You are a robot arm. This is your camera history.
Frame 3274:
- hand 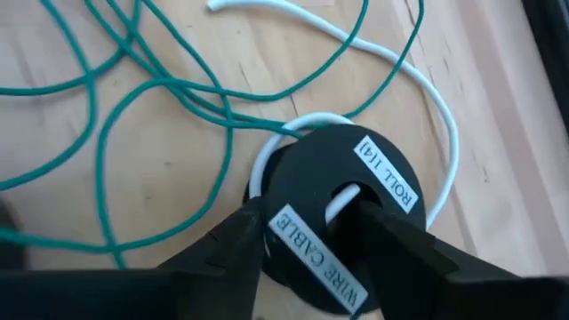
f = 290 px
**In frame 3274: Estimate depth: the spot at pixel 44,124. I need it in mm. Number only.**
99

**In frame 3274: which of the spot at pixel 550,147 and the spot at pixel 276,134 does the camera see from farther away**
spot at pixel 550,147

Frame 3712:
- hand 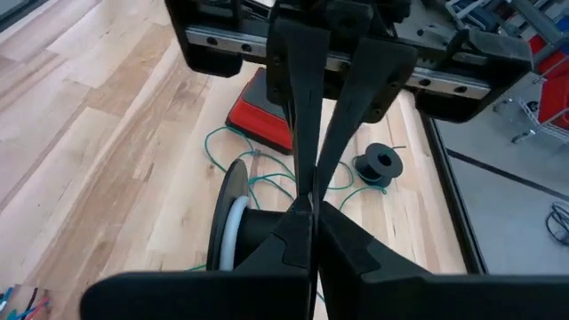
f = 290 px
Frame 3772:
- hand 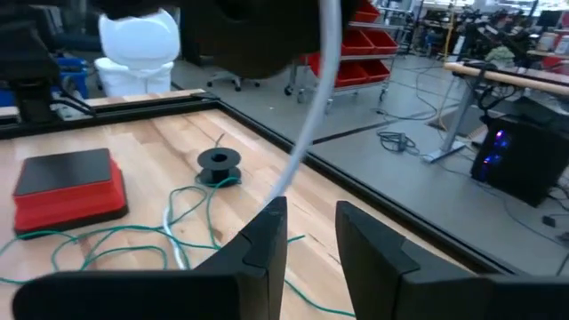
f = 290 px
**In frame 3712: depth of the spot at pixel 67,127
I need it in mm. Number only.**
334

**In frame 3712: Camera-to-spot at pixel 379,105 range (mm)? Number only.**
162

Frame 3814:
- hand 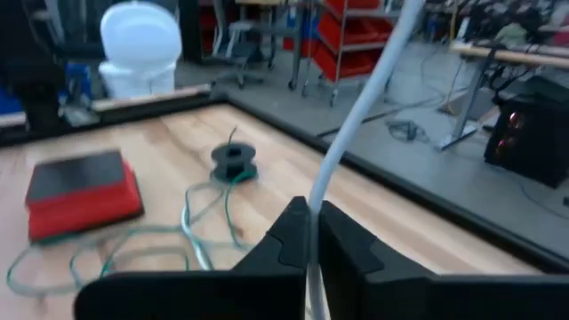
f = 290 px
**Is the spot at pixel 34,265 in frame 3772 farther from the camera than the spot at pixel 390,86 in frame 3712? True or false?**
True.

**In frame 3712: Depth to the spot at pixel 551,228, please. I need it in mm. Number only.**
1986

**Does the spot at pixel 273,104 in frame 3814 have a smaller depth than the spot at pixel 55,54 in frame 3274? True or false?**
False.

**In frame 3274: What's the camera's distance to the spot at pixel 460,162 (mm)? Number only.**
174

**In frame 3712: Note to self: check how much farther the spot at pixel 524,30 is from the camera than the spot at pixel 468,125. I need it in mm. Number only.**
634

